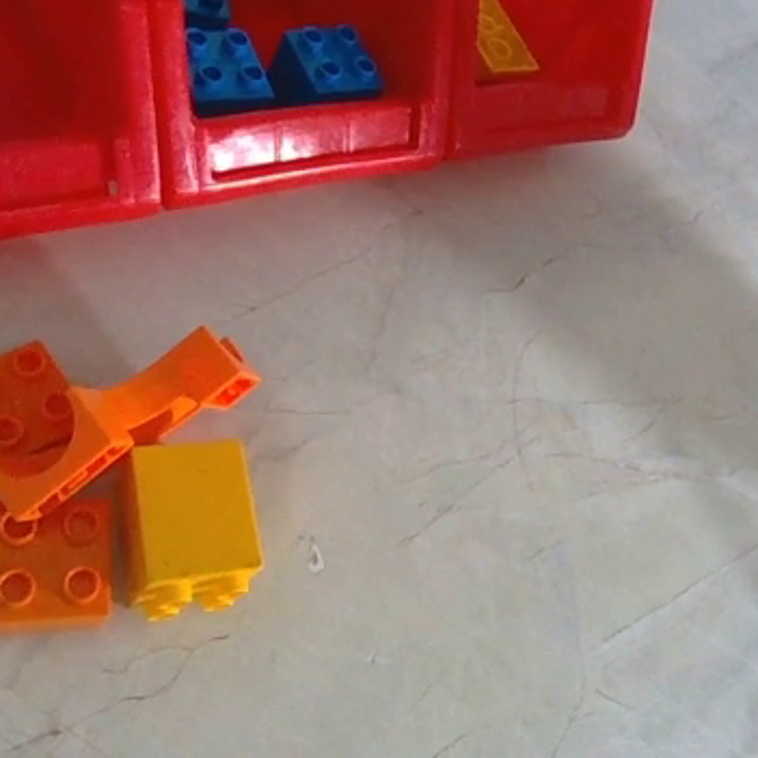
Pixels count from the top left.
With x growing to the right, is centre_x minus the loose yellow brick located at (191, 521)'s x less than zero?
No
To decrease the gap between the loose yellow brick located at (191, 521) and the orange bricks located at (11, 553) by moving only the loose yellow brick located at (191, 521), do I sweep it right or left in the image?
Left
